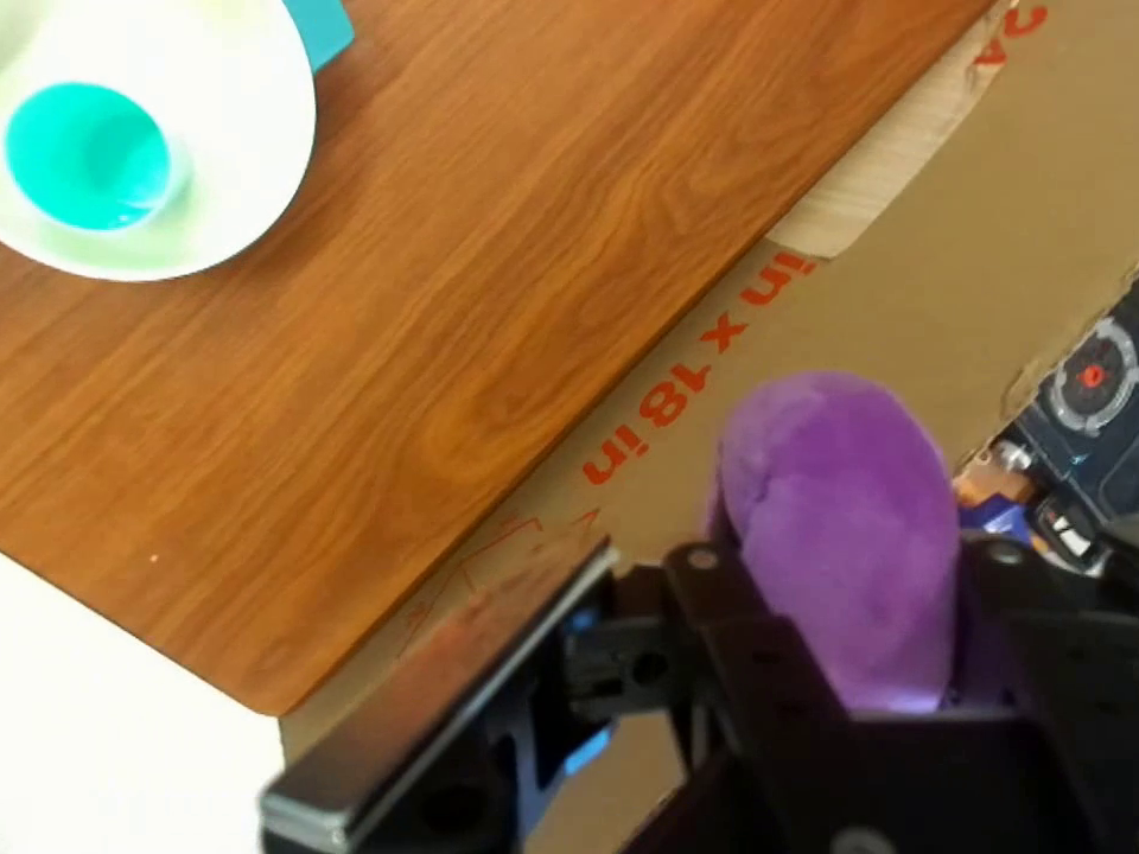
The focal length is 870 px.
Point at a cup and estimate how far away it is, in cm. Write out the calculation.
Position in the image: (91, 155)
Edge pixels: (34, 205), (144, 109)
Apparent size = sqrt((144 - 34)**2 + (205 - 109)**2) = 146 px
Physical size ~ 4.7 cm
Depth = focal length * physical size / apparent size = 870 * 4.7 / 146 = 28.0 cm
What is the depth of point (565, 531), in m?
0.421
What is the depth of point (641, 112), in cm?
40.6
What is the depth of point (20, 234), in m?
0.291
